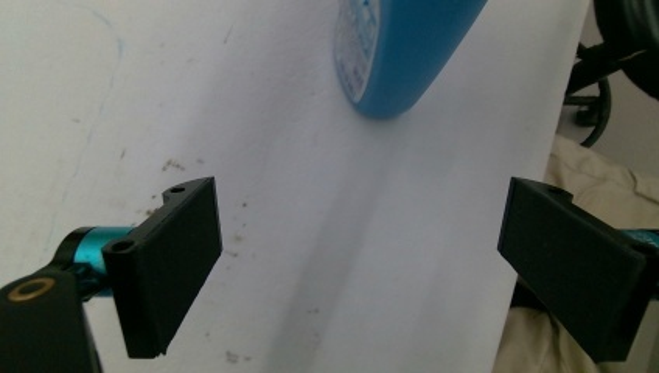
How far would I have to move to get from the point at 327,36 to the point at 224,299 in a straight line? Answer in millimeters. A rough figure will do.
189 millimetres
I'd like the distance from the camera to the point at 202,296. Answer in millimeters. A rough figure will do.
215 millimetres
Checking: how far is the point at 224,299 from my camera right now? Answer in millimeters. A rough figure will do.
216 millimetres
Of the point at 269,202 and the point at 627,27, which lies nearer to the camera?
the point at 269,202
